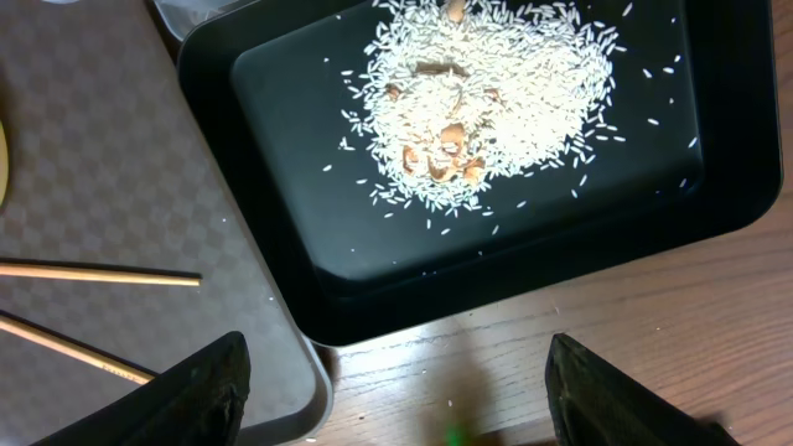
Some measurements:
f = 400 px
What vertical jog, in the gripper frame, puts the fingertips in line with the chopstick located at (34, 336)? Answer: Down 12.5 cm.
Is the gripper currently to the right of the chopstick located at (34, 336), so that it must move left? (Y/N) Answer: Y.
